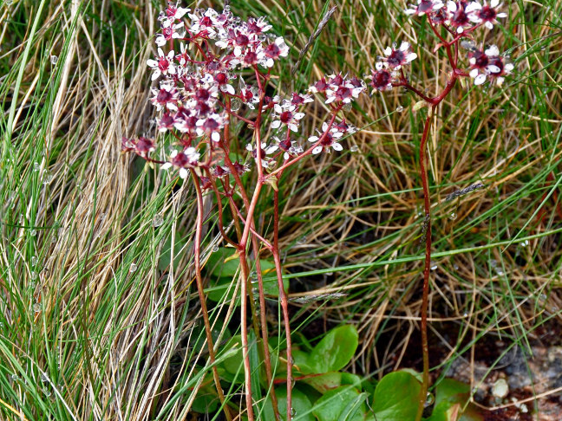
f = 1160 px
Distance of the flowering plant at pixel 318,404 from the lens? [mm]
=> 325 mm
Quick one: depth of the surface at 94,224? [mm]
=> 341 mm
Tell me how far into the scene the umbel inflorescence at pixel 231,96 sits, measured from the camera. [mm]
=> 303 mm
